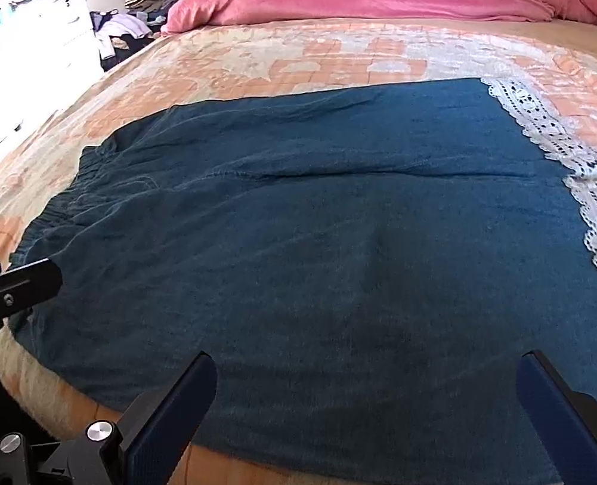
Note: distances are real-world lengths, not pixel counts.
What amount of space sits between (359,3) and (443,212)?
2.442ft

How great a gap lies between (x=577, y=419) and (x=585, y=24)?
124.5 cm

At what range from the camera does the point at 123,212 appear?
267mm

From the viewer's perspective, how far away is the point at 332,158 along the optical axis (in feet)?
0.872

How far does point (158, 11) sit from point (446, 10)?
1971 mm

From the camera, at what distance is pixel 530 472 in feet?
0.354

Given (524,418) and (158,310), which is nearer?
(524,418)

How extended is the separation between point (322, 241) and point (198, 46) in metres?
0.703

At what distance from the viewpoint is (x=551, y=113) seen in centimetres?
30.3

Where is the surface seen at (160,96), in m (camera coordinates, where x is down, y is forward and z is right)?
(-0.222, 0.507, -0.220)

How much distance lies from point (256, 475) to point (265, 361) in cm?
5.7

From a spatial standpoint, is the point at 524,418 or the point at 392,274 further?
the point at 392,274

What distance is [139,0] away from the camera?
1826mm

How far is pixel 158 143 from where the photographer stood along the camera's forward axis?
1.103 feet

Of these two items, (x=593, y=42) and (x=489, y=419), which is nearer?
(x=489, y=419)

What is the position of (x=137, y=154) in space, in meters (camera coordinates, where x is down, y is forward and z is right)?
(-0.086, 0.334, -0.163)

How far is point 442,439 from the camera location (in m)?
0.129

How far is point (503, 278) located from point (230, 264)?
0.514 feet

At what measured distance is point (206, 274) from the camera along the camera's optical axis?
0.218 metres

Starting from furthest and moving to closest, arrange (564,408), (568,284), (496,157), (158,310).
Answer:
1. (496,157)
2. (158,310)
3. (568,284)
4. (564,408)

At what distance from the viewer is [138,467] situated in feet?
0.209

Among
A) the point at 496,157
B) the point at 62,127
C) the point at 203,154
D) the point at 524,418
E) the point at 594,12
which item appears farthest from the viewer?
the point at 594,12

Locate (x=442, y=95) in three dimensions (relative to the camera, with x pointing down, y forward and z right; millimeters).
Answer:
(-157, 342, 146)
